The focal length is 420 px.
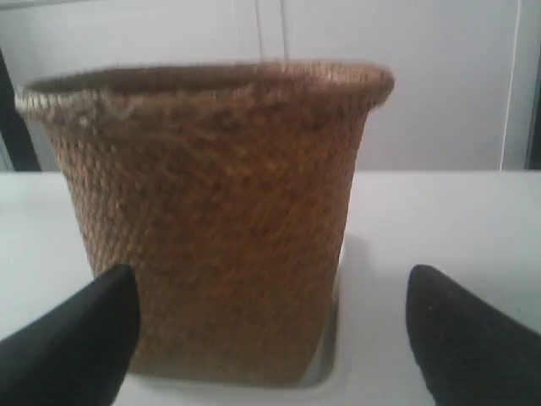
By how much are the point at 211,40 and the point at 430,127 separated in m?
0.565

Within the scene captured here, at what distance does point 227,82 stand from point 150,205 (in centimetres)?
21.8

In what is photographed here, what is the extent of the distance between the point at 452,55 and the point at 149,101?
834 millimetres

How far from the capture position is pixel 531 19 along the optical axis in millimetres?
816

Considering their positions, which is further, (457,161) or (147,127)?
(457,161)

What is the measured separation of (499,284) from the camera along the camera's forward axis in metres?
0.422

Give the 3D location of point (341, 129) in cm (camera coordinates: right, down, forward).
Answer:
(4.4, -3.4, 25.2)

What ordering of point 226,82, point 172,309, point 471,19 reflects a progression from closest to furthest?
point 172,309 < point 226,82 < point 471,19

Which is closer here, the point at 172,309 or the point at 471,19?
the point at 172,309

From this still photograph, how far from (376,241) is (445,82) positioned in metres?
0.541

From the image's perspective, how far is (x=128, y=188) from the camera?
0.805 ft

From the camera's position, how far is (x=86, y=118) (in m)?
0.214

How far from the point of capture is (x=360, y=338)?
0.371 m

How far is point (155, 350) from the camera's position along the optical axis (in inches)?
12.10

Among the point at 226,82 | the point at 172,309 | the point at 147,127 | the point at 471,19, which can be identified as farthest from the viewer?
the point at 471,19

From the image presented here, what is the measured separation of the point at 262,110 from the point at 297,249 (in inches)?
4.32

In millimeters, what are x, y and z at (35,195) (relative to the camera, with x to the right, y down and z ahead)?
(-429, 17, 772)

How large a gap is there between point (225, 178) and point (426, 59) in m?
0.792

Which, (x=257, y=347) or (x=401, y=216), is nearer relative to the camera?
(x=257, y=347)

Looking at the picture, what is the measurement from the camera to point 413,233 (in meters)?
0.523

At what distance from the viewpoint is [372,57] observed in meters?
0.922

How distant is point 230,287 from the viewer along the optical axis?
10.89 inches

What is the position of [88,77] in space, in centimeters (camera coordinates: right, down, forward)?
(-16.4, -9.9, 38.1)
